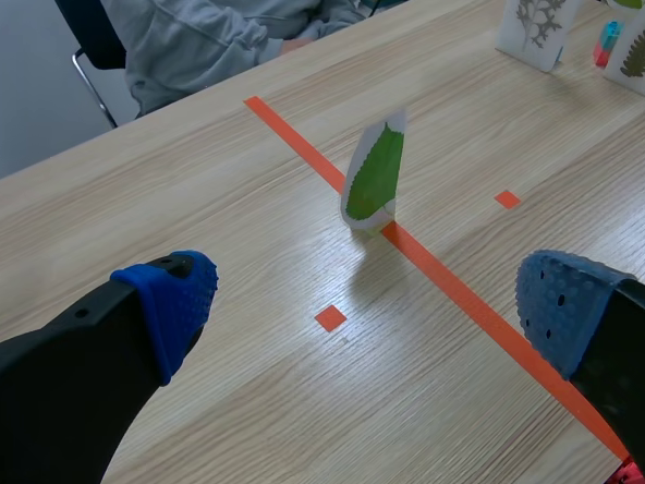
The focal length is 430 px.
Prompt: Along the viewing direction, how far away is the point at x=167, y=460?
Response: 12.0 inches

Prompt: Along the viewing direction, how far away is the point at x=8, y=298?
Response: 16.0 inches

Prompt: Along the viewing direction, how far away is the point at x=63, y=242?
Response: 17.4 inches

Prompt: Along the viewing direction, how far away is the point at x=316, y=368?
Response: 13.2 inches

